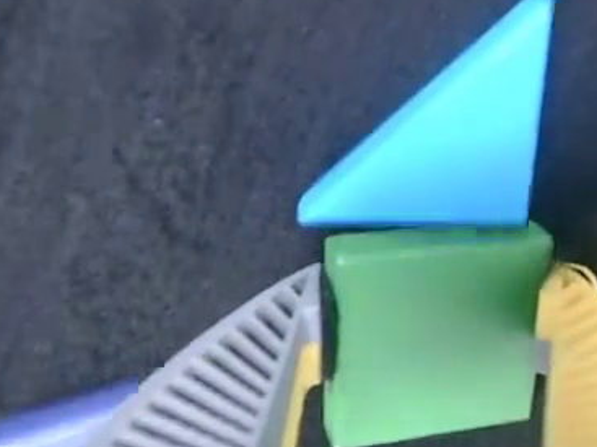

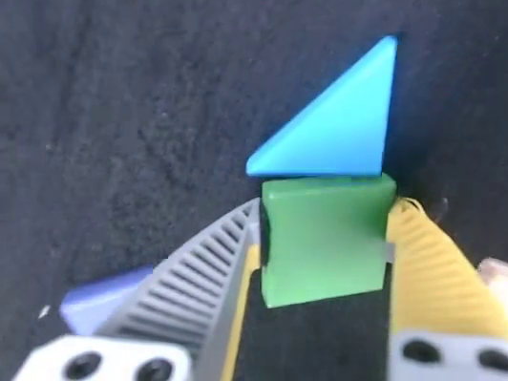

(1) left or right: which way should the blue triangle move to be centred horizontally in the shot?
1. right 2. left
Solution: 2
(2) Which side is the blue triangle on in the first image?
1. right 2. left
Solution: 1
